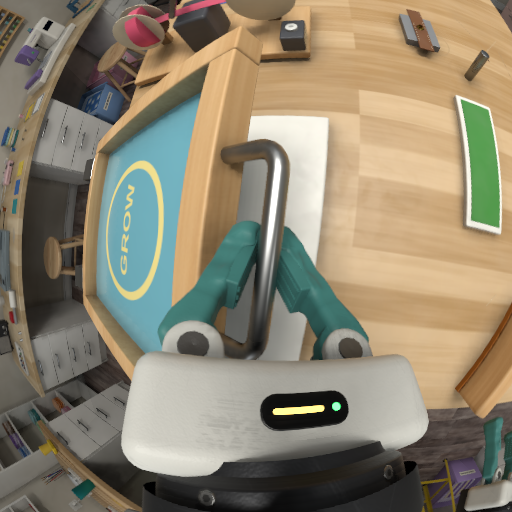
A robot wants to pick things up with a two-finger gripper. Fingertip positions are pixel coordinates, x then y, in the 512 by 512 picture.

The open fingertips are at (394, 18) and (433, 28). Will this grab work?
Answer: Yes

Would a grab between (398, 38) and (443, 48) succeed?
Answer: Yes

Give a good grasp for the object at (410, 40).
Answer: [[396, 27], [439, 38]]

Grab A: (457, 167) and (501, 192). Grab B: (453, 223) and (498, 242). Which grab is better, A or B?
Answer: A

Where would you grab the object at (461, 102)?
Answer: [[455, 153], [501, 169]]

